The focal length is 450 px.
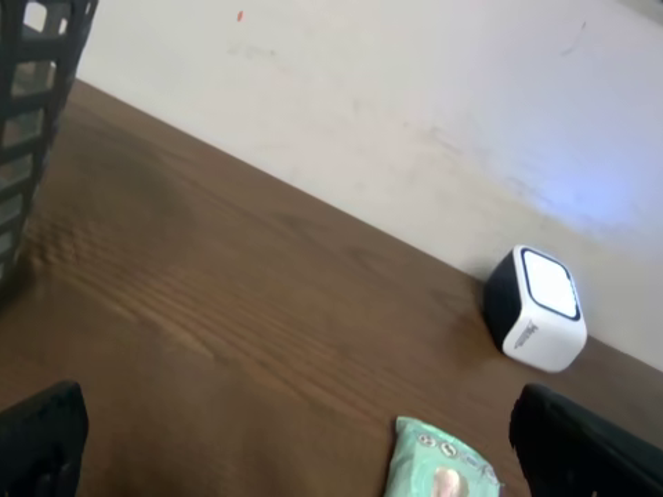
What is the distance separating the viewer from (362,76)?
1.756ft

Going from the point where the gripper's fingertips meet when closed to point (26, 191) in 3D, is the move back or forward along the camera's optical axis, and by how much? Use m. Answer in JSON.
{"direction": "forward", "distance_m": 0.108}

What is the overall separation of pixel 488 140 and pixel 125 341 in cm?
46.4

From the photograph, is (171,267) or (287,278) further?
(287,278)

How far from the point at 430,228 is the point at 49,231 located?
17.91 inches

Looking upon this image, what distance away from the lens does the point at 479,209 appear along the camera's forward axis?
0.60 metres

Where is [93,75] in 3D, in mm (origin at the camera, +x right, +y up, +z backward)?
(-314, 228, -564)

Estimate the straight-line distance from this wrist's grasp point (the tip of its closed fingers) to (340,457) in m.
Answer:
0.23

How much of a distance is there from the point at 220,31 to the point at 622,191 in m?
0.52

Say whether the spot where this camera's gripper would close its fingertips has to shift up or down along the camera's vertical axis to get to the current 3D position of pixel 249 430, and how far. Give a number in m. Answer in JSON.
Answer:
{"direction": "down", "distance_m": 0.081}

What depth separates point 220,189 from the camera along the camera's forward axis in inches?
19.94

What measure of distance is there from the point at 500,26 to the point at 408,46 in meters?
0.10

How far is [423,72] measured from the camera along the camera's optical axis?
0.53 m

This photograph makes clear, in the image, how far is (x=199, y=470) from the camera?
0.24m

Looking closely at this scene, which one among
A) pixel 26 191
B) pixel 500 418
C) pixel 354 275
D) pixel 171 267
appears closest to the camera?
pixel 26 191

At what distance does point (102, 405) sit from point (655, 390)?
2.257 feet

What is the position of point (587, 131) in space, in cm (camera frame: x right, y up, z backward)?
(29.5, 13.5, -54.1)

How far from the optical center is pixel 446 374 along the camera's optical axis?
43.0cm

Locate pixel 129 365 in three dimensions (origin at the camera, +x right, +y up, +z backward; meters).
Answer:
(-0.129, -0.074, -0.275)

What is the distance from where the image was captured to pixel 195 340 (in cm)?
31.7

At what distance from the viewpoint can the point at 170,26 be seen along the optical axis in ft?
1.73

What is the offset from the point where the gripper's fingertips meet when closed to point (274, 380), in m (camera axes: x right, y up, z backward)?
(-0.034, -0.062, -0.229)

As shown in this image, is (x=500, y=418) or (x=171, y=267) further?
(x=500, y=418)

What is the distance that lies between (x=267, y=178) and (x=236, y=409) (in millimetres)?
361

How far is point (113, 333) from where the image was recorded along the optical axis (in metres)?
0.29

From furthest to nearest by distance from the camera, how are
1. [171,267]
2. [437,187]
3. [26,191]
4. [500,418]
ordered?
[437,187], [500,418], [171,267], [26,191]

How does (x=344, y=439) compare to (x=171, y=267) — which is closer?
(x=344, y=439)
